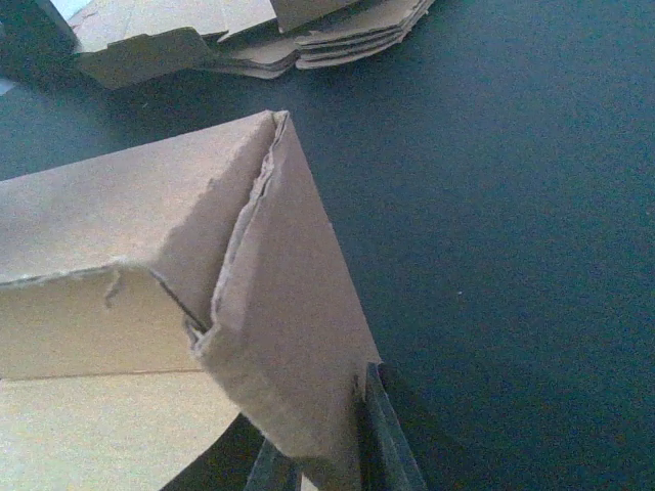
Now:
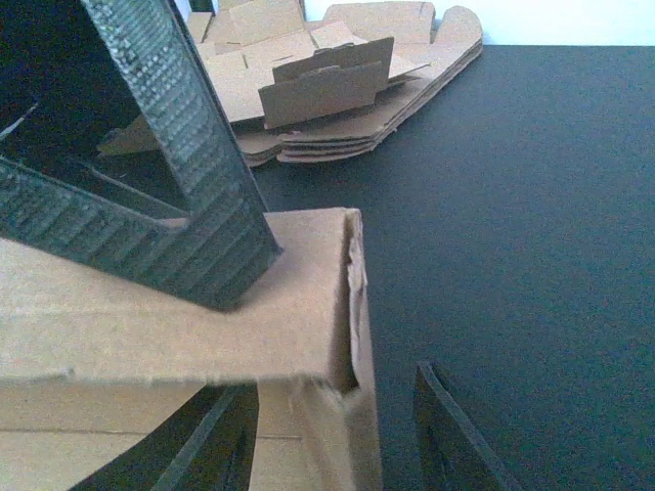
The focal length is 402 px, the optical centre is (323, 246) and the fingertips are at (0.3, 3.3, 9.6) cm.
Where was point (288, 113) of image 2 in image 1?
[299, 10]
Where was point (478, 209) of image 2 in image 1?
[524, 101]
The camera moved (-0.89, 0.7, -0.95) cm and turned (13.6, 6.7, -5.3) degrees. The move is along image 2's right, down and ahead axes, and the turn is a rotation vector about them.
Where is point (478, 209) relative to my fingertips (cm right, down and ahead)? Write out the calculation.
Same point in image 1: (524, 101)
Lens distortion: small, but the point shifts too little to triangulate reliably
Estimated depth ≈ 23.4 cm
Right of the camera = (x - centre x) * depth / focal length = (478 - 323) * 23.4 / 402 = 9.0 cm
Down from the camera = (y - centre y) * depth / focal length = (209 - 246) * 23.4 / 402 = -2.2 cm
Offset = (right, down, depth) - fingertips = (9.0, -2.2, 23.4) - (0.3, 3.3, 9.6) = (8.7, -5.5, 13.8) cm
Would closing now pinch that exact spot? no
